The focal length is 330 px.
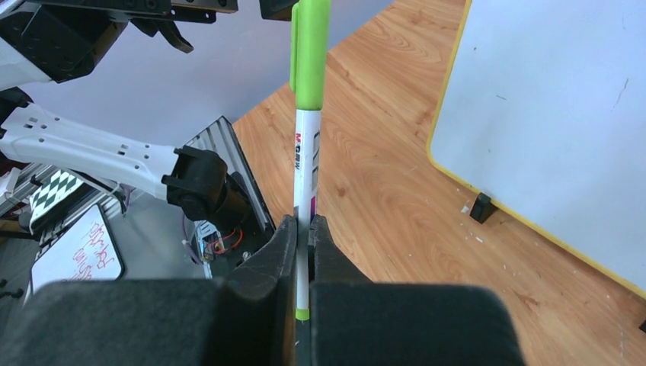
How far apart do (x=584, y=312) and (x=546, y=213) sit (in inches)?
3.59

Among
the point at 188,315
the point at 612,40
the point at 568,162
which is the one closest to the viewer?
the point at 188,315

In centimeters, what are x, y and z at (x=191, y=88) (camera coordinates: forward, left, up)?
(70.3, 27.7, 19.9)

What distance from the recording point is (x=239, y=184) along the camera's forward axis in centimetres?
58.0

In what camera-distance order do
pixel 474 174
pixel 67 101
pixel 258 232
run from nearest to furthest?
pixel 474 174 → pixel 258 232 → pixel 67 101

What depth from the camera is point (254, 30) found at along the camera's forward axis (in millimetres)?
678

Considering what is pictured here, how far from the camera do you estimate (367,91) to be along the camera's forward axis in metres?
0.59

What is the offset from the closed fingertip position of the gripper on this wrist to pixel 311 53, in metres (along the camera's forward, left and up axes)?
(-0.029, -0.003, 0.066)

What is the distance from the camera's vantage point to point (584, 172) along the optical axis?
0.27 metres

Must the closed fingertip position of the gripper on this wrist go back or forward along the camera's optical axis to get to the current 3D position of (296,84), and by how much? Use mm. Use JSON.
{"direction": "back", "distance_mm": 22}

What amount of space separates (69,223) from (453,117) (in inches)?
36.08

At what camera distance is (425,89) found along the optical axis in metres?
0.53

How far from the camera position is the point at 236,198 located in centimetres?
51.5

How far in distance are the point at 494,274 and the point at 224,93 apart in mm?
635

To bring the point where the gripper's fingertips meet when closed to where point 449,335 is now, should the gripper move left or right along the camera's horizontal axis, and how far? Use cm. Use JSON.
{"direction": "right", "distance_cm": 1.8}

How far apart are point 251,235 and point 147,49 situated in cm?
42.3

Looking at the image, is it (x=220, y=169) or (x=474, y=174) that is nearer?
(x=474, y=174)

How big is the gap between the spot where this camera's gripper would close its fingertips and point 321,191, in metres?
0.36

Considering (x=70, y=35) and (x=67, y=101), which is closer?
(x=70, y=35)

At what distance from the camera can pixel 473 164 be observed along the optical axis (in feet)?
1.17

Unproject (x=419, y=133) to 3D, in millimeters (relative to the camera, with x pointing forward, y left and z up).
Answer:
(483, -147, 71)

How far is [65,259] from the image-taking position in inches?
28.42

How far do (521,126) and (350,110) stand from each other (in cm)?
31.6

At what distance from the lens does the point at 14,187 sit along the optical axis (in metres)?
1.07

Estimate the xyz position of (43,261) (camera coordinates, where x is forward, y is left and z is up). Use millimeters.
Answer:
(761, 651, -190)

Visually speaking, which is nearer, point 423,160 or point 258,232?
point 423,160

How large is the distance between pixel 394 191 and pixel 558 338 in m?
0.23
